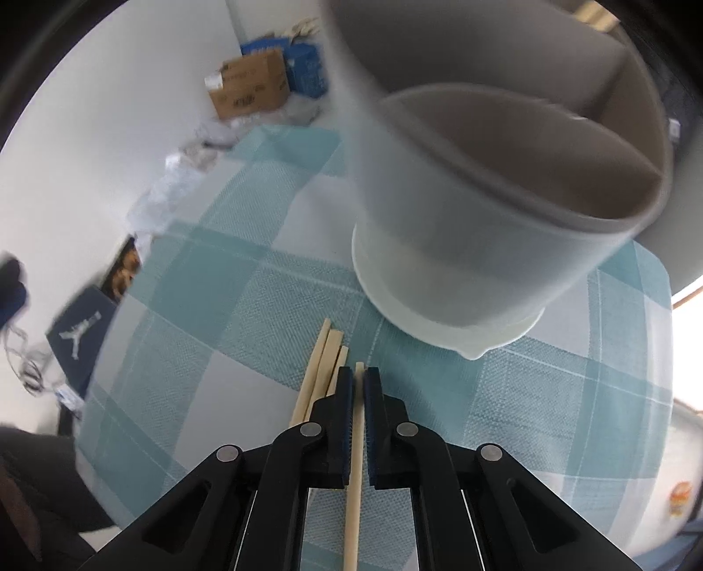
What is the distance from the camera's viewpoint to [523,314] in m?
0.10

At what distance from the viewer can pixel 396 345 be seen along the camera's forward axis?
0.13 metres

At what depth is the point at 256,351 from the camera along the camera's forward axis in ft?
0.45

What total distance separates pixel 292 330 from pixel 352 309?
34 mm

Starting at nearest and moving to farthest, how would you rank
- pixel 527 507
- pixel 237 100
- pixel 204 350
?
pixel 527 507 → pixel 204 350 → pixel 237 100

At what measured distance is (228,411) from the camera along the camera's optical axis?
4.88 inches

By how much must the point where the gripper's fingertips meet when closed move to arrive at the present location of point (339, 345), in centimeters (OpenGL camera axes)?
(-1.1, 1.7, -0.4)

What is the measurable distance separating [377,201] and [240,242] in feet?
0.42

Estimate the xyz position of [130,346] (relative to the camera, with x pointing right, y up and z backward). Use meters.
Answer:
(-0.160, -0.029, -0.138)

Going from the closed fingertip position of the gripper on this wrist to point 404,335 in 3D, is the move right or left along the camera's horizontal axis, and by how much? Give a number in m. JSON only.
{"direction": "right", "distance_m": 0.021}

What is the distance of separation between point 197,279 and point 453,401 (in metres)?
0.17

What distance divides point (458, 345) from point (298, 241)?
11.0 centimetres

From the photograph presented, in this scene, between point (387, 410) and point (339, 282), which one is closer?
point (387, 410)

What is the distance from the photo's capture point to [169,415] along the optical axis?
4.80 inches

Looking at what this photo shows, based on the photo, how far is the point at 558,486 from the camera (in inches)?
3.69

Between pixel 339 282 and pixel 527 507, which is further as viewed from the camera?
pixel 339 282

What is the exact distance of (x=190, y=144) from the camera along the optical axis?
2.446 ft

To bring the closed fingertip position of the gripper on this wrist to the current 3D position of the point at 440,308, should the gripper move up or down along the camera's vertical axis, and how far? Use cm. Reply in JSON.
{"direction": "up", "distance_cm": 3.5}

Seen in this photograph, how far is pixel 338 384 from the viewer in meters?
0.10

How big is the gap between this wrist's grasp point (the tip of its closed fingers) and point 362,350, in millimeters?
15

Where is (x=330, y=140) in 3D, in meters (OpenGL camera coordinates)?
(-0.025, 0.142, -0.202)

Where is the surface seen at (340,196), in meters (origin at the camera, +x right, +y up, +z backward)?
(-0.013, 0.074, -0.174)

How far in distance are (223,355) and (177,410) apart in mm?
47

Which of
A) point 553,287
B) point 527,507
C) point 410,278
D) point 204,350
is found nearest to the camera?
point 527,507

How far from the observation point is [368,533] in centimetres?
9.7

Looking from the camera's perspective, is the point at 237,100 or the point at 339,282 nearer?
the point at 339,282

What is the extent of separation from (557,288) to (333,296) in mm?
108
